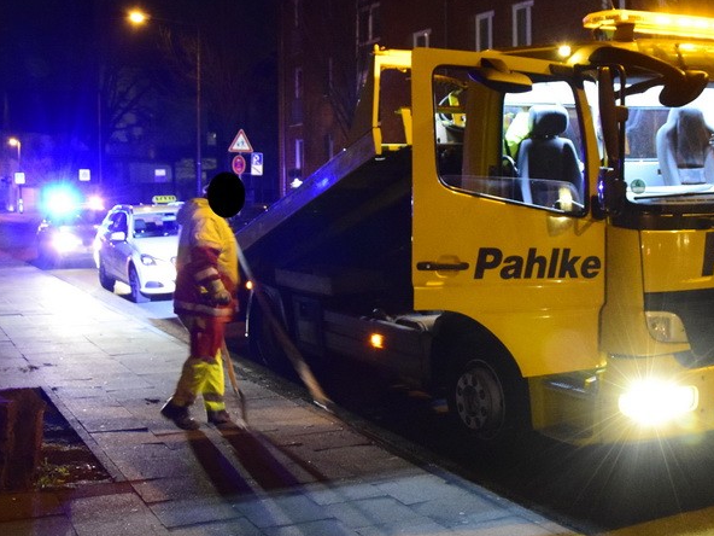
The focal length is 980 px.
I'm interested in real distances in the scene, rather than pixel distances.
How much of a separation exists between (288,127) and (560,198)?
3741 cm

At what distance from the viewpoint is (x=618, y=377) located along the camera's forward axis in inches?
224

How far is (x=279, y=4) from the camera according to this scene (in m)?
43.2

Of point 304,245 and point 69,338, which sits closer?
point 304,245

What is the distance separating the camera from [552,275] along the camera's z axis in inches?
237

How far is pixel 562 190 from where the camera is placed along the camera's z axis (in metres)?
6.01

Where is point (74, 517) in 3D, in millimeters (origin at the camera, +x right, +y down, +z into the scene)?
(-1561, 1377, 5491)

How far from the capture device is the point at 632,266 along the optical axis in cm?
566

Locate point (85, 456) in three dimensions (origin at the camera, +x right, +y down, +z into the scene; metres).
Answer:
(-1.84, 1.28, 6.72)

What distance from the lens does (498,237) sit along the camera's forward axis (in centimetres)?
612

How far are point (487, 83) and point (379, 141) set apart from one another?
1.15 metres

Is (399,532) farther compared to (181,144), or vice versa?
(181,144)

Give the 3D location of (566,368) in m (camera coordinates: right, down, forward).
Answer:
(1.30, 0.62, 6.01)

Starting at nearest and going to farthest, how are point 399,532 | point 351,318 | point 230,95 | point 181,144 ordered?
1. point 399,532
2. point 351,318
3. point 230,95
4. point 181,144

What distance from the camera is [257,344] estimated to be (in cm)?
1092

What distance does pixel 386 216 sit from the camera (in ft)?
25.5

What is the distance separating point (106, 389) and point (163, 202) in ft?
30.0

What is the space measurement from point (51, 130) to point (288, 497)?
7217 centimetres

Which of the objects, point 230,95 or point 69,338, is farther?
point 230,95

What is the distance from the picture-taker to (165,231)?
1654cm

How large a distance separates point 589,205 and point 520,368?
1.10m

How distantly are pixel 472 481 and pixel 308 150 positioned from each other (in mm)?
34942

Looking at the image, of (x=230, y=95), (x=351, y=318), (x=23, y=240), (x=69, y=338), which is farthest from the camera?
(x=230, y=95)
